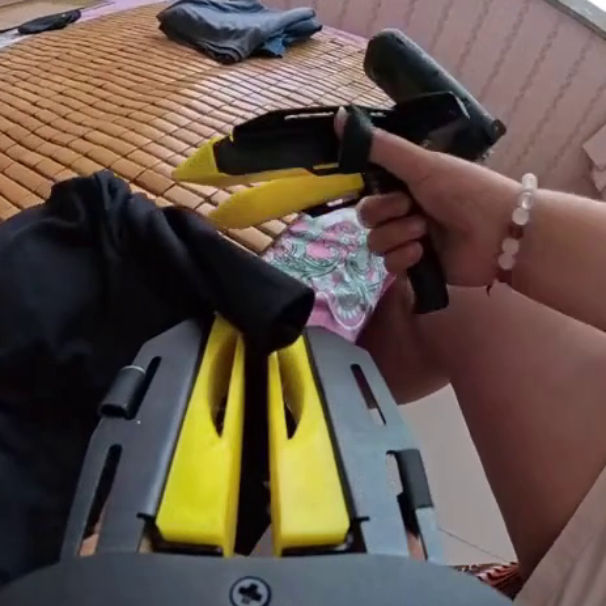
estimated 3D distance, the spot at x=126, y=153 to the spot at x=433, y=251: 13 inches
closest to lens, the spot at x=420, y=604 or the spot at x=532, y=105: The spot at x=420, y=604
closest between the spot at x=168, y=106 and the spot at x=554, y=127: The spot at x=168, y=106
